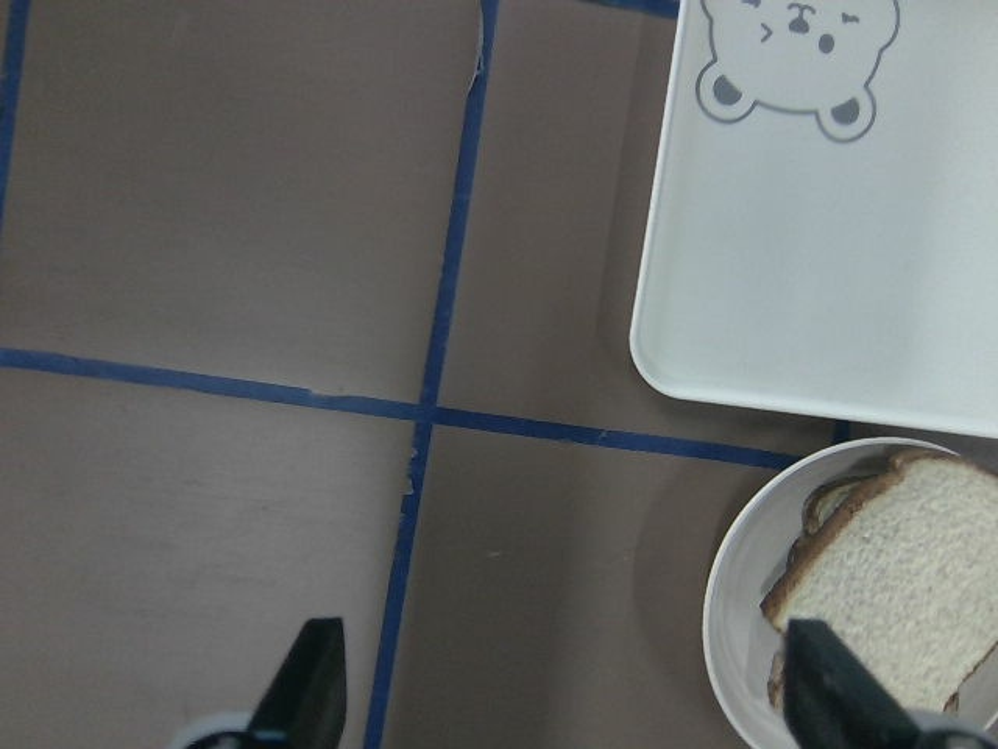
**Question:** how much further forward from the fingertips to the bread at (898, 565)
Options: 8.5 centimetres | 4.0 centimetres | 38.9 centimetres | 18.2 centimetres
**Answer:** 18.2 centimetres

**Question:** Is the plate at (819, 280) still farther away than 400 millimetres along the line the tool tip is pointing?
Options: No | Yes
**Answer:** No

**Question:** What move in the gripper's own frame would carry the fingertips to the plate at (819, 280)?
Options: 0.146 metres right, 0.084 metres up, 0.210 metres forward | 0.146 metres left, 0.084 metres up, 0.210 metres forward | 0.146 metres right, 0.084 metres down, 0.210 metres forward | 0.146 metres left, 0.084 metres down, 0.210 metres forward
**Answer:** 0.146 metres right, 0.084 metres up, 0.210 metres forward

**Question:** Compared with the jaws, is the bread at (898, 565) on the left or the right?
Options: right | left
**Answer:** right

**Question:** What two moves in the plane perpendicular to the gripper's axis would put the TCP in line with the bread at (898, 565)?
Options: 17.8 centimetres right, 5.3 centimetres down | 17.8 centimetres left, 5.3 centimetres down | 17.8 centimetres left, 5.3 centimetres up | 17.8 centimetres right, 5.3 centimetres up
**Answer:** 17.8 centimetres right, 5.3 centimetres down

